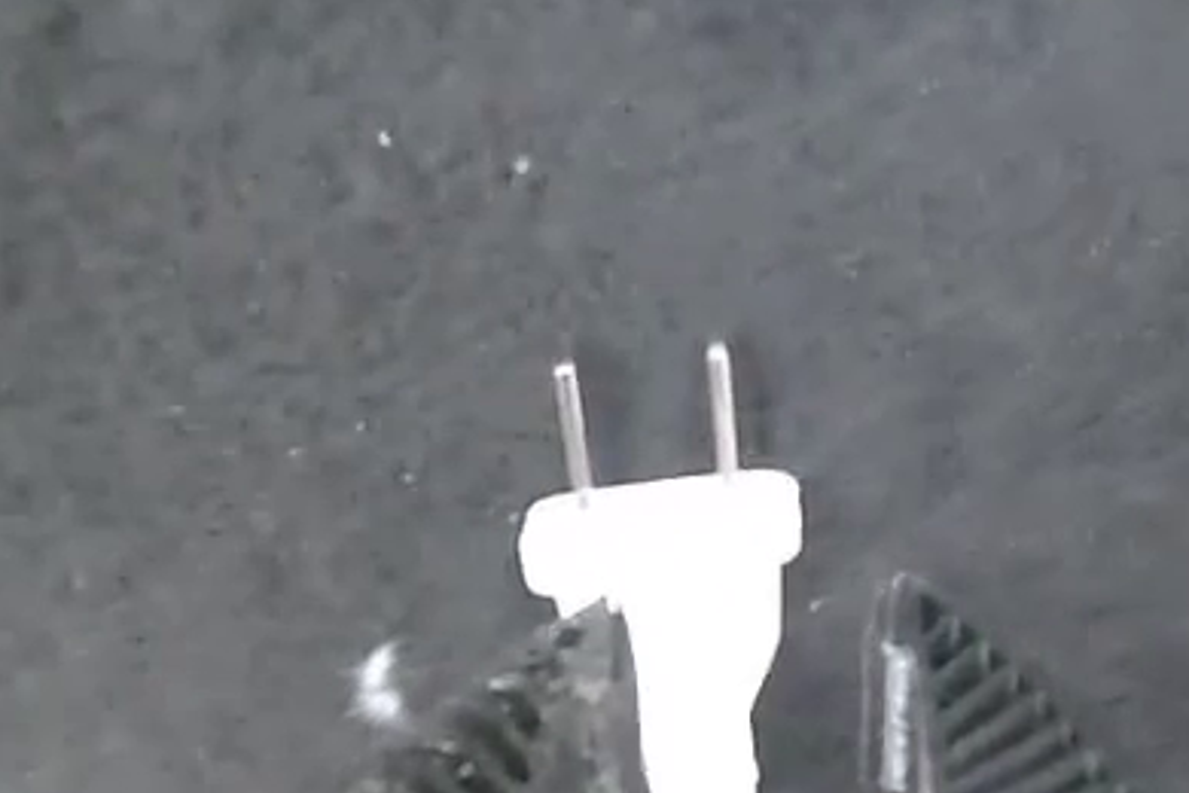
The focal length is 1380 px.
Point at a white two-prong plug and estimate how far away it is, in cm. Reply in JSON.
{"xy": [687, 553], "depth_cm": 11.5}
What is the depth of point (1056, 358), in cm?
12.8
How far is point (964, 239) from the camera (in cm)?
12.4
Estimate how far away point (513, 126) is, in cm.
11.5
